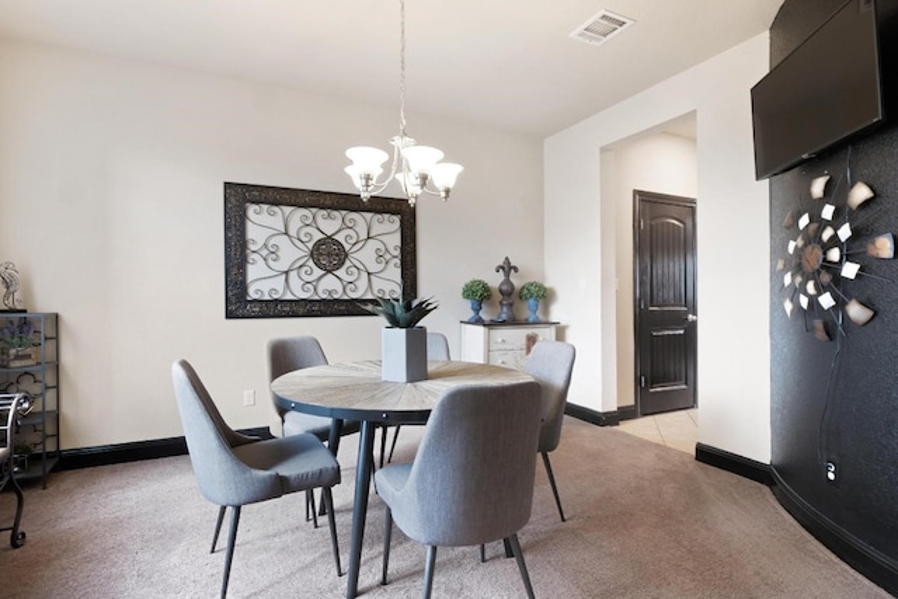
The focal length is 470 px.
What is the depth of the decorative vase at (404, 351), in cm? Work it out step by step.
Endpoints: (404, 328), (404, 383)
Physical span ≈ 24.1 cm
Apparent span = 383 - 328 = 55 px
Depth = focal length · physical span / apparent span = 470 · 24.1 / 55 = 205.9 cm
